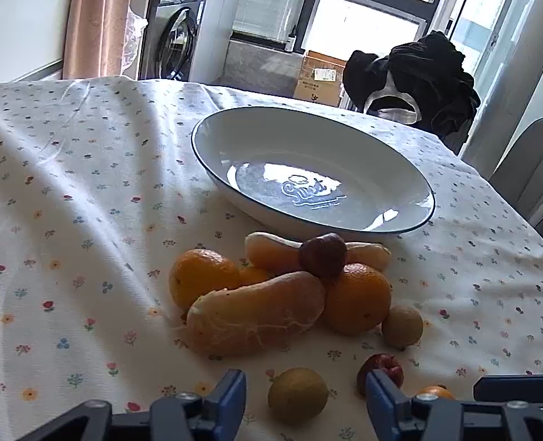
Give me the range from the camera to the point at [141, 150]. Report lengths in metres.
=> 0.359m
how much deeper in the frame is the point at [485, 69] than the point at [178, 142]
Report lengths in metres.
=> 1.043m
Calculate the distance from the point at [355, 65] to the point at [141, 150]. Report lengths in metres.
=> 1.059m
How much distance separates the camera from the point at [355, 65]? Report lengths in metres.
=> 1.249m
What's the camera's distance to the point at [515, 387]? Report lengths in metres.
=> 0.172m
